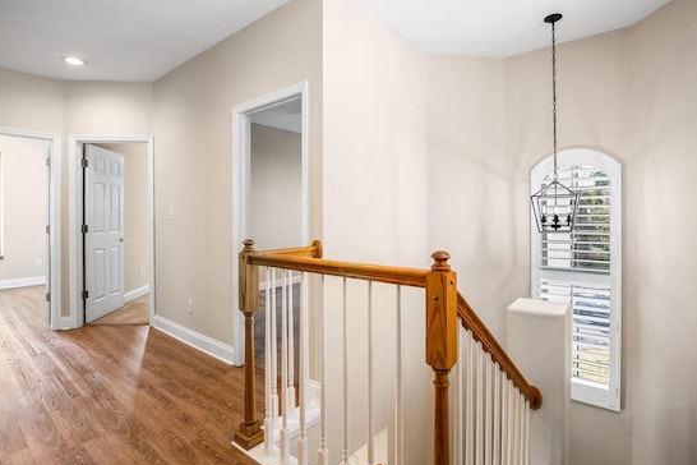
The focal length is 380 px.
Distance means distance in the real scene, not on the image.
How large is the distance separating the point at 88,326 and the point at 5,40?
271cm

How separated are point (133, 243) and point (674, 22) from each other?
6269mm

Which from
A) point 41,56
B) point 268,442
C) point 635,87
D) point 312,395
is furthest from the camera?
point 41,56

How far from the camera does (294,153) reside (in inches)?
268

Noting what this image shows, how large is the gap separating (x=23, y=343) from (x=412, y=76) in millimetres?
4300

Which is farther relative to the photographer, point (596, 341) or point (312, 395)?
point (596, 341)

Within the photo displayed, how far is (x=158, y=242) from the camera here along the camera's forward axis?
3930 mm

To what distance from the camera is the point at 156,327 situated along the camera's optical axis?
3959 millimetres

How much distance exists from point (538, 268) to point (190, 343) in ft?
10.5

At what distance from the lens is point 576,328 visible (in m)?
3.16

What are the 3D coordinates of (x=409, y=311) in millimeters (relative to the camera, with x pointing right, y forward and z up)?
(531, 3307, -685)

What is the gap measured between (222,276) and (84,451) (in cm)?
147

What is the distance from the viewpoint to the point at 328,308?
2465 mm

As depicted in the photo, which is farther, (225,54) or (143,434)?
(225,54)

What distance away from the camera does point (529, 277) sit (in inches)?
134

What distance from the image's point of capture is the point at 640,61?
2870 mm

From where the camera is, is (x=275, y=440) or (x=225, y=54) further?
(x=225, y=54)

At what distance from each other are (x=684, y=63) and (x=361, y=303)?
279 cm

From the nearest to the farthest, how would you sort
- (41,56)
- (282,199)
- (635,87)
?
(635,87), (41,56), (282,199)

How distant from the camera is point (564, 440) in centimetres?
229

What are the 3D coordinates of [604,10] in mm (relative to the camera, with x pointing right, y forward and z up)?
(1876, 2731, 1622)

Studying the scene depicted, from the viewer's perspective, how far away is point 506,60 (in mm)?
3545

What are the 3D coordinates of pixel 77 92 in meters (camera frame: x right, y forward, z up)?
(-2.80, 4.01, 1.45)
